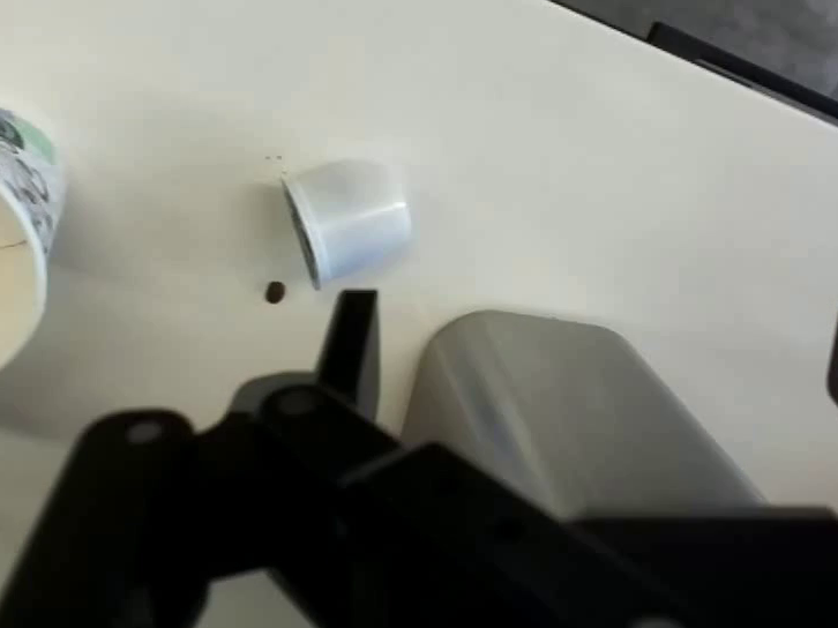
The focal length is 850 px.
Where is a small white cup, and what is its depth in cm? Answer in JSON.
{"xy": [349, 202], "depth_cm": 36.1}
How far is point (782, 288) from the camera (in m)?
0.45
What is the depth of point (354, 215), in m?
0.36
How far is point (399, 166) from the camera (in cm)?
38.8
